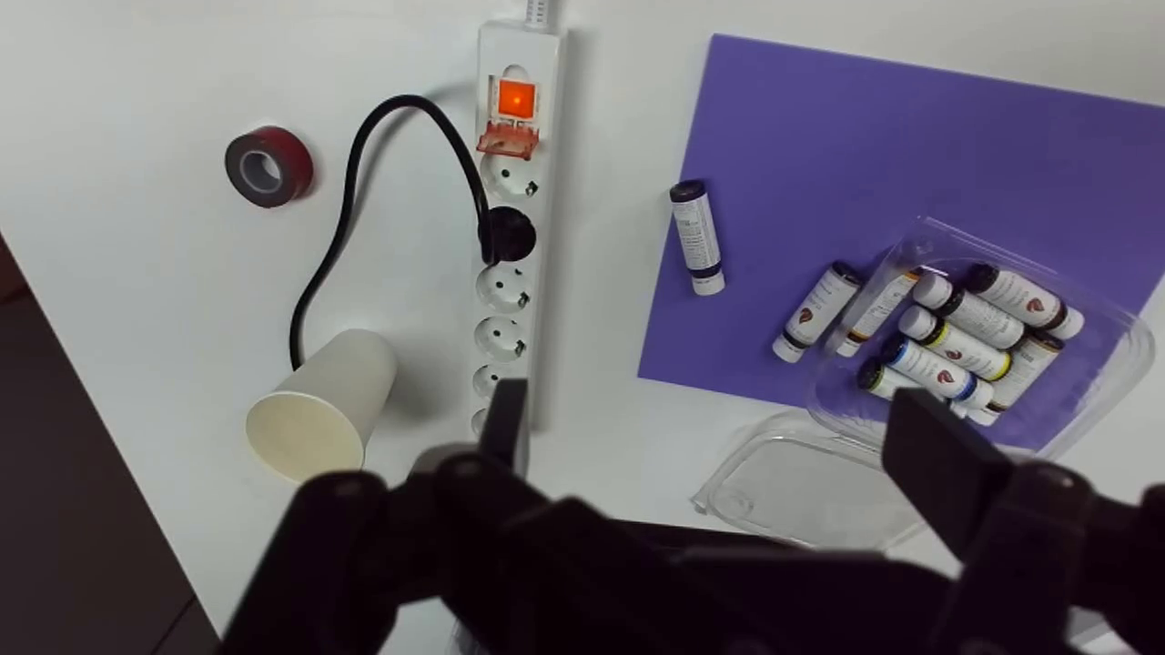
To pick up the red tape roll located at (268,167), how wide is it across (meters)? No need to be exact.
Approximately 0.06m.

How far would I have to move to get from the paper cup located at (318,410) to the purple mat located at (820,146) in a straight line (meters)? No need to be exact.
Somewhere around 0.38m.

